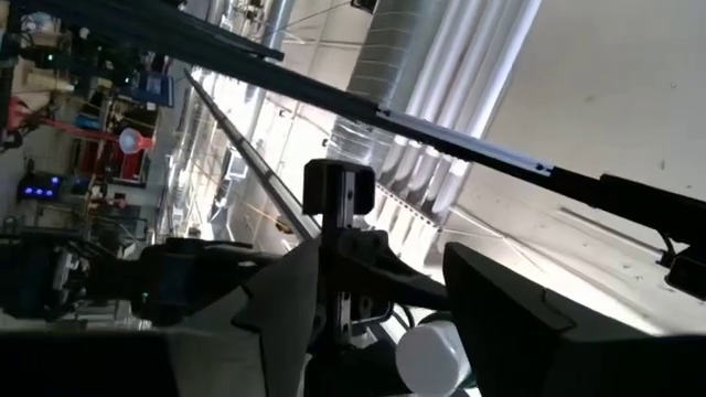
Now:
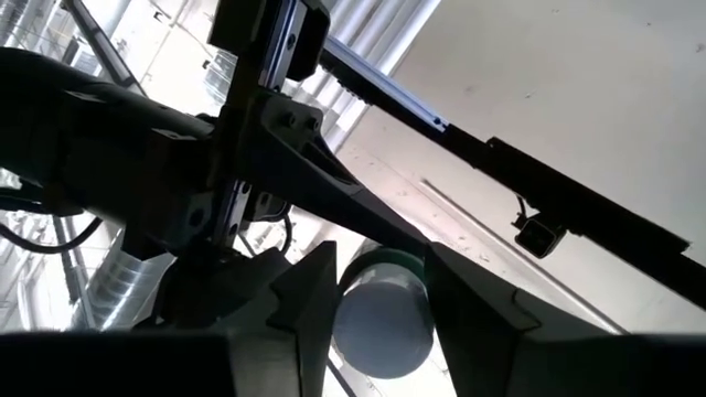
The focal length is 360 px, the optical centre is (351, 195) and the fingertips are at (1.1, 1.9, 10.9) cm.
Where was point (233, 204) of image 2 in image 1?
[340, 309]
